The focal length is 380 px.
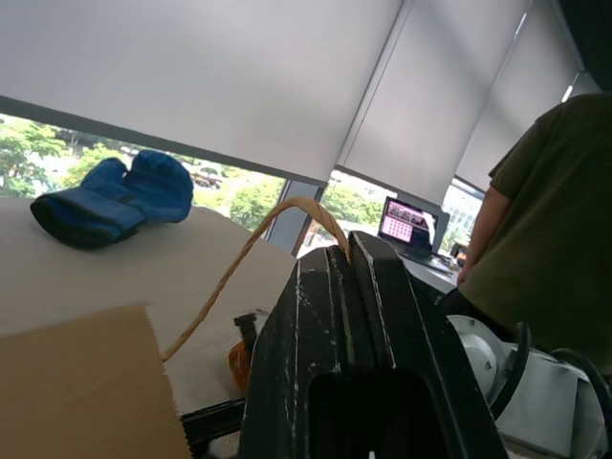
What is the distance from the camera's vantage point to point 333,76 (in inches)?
50.54

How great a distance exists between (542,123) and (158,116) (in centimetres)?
94.9

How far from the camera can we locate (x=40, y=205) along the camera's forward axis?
18.25 inches

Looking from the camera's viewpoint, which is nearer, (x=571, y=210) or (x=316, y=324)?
(x=316, y=324)

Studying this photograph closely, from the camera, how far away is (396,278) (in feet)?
0.232

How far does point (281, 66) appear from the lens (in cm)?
106.9

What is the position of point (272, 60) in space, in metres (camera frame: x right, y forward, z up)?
(-0.097, 1.030, 0.462)

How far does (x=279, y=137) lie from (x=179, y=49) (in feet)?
1.454

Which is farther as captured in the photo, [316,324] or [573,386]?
[573,386]

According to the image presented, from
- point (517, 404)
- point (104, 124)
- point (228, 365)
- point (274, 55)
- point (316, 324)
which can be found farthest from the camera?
point (274, 55)

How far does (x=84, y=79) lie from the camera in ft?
2.238

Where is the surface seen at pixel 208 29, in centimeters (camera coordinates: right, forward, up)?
(-22.0, 84.0, 44.9)

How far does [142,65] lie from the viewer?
2.480 ft

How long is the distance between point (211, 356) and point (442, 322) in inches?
12.97

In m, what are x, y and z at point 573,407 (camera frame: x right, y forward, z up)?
(0.161, 0.229, -0.108)

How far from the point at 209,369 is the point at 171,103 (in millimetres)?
688

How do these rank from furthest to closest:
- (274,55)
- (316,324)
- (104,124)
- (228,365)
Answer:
(274,55) > (104,124) > (228,365) > (316,324)

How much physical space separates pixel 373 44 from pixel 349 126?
0.309 metres

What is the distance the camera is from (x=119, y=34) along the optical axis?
0.698 m

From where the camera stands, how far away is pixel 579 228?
905mm

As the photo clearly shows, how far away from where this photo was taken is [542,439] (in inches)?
8.73

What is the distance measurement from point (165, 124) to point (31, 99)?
27.0cm

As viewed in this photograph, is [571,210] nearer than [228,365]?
No
